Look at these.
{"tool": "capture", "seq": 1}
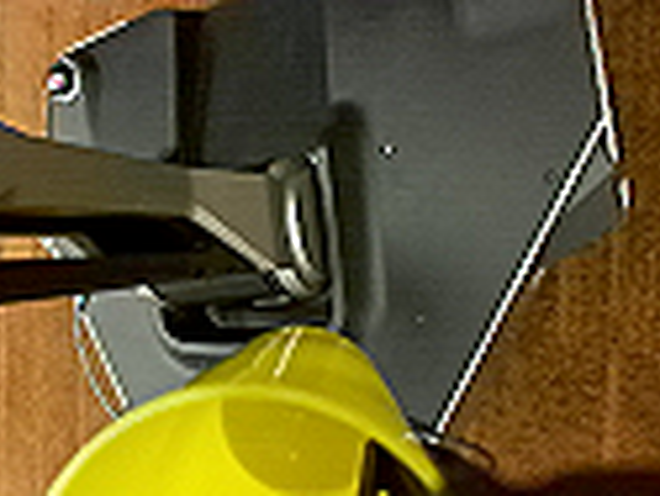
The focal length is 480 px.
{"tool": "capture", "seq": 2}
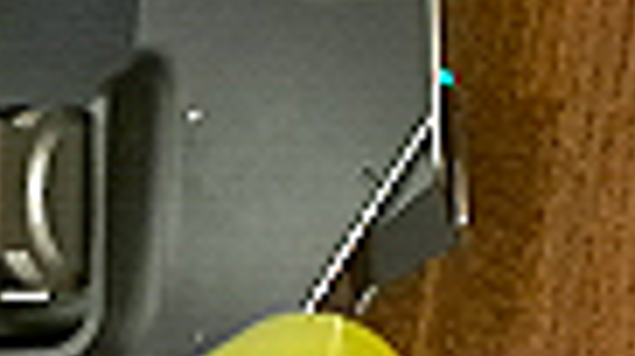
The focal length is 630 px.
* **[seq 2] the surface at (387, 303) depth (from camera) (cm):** 69.7
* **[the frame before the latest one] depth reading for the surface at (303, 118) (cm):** 50.0
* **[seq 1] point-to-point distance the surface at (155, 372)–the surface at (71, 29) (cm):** 85.4
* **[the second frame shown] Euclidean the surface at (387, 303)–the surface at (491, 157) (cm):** 20.1
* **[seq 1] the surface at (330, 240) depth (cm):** 40.8
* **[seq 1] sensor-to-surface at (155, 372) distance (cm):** 53.3
